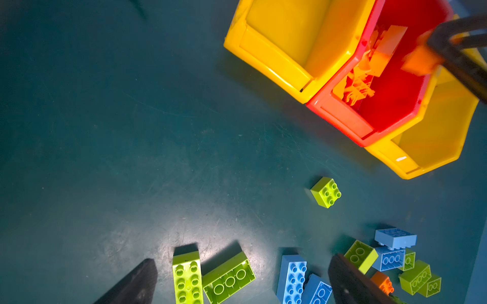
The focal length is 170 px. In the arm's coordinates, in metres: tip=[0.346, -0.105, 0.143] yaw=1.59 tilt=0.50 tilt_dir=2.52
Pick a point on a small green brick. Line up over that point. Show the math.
Small green brick: at (361, 254)
Spot straight below the gripper: (206, 197)
Error right in the image ~ 0.255 m
Error up in the image ~ -0.107 m
Image right, in the arm's axes = (cos(yaw), sin(yaw)) = (cos(1.59), sin(1.59)) = (-0.019, 1.000)
Image up, in the arm's axes = (-sin(yaw), cos(yaw)) = (-1.000, -0.019)
Move = error right * image right + error up * image up = 0.255 * (-0.019, 1.000) + (-0.107) * (-1.000, -0.019) = (0.102, 0.257) m
Goal = tip + move = (0.346, -0.105) + (0.102, 0.257) = (0.448, 0.152) m
Distance to move = sqrt(0.102**2 + 0.257**2) = 0.277 m
Already lined up (within 0.02 m)? 0.277 >= 0.02, so no
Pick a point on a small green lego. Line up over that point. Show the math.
Small green lego: at (325, 191)
Spot straight below the gripper: (206, 197)
Error right in the image ~ 0.170 m
Error up in the image ~ 0.001 m
Image right, in the arm's axes = (cos(yaw), sin(yaw)) = (cos(1.59), sin(1.59)) = (-0.019, 1.000)
Image up, in the arm's axes = (-sin(yaw), cos(yaw)) = (-1.000, -0.019)
Move = error right * image right + error up * image up = 0.170 * (-0.019, 1.000) + 0.001 * (-1.000, -0.019) = (-0.004, 0.170) m
Goal = tip + move = (0.346, -0.105) + (-0.004, 0.170) = (0.342, 0.065) m
Distance to move = sqrt((-0.004)**2 + 0.170**2) = 0.170 m
Already lined up (within 0.02 m)? 0.170 >= 0.02, so no
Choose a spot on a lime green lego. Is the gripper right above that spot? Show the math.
Lime green lego: at (186, 265)
Spot straight below the gripper: (206, 197)
Error right in the image ~ -0.026 m
Error up in the image ~ -0.069 m
Image right, in the arm's axes = (cos(yaw), sin(yaw)) = (cos(1.59), sin(1.59)) = (-0.019, 1.000)
Image up, in the arm's axes = (-sin(yaw), cos(yaw)) = (-1.000, -0.019)
Move = error right * image right + error up * image up = -0.026 * (-0.019, 1.000) + (-0.069) * (-1.000, -0.019) = (0.069, -0.025) m
Goal = tip + move = (0.346, -0.105) + (0.069, -0.025) = (0.415, -0.130) m
Distance to move = sqrt(0.069**2 + (-0.025)**2) = 0.073 m
Lined up (within 0.02 m)? 0.073 >= 0.02, so no
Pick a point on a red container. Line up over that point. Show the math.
Red container: at (383, 112)
Spot straight below the gripper: (206, 197)
Error right in the image ~ 0.250 m
Error up in the image ~ 0.110 m
Image right, in the arm's axes = (cos(yaw), sin(yaw)) = (cos(1.59), sin(1.59)) = (-0.019, 1.000)
Image up, in the arm's axes = (-sin(yaw), cos(yaw)) = (-1.000, -0.019)
Move = error right * image right + error up * image up = 0.250 * (-0.019, 1.000) + 0.110 * (-1.000, -0.019) = (-0.115, 0.248) m
Goal = tip + move = (0.346, -0.105) + (-0.115, 0.248) = (0.231, 0.143) m
Distance to move = sqrt((-0.115)**2 + 0.248**2) = 0.273 m
Already lined up (within 0.02 m)? 0.273 >= 0.02, so no
